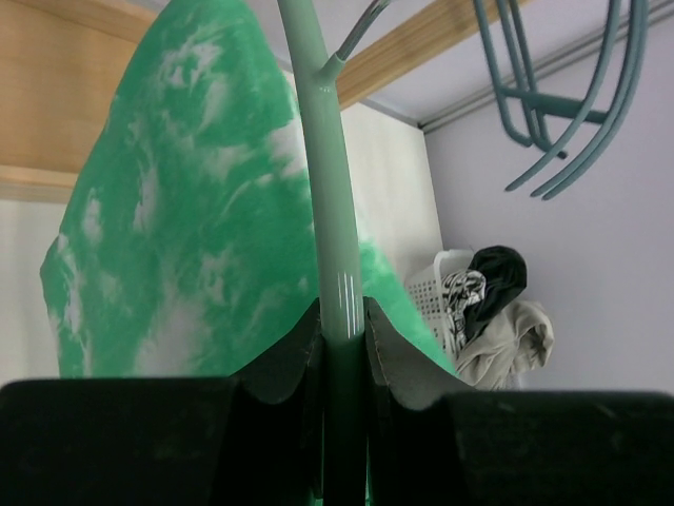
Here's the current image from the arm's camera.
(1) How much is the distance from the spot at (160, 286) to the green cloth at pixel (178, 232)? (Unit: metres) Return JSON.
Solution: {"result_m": 0.025}
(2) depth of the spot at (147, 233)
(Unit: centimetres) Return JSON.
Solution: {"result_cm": 18.7}
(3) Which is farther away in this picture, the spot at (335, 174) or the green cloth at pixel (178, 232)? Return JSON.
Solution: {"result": "green cloth at pixel (178, 232)"}
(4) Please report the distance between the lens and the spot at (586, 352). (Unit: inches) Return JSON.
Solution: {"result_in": 31.4}
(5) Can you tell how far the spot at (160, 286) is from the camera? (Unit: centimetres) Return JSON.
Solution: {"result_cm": 17.8}
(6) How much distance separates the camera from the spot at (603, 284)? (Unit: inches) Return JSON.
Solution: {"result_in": 30.7}
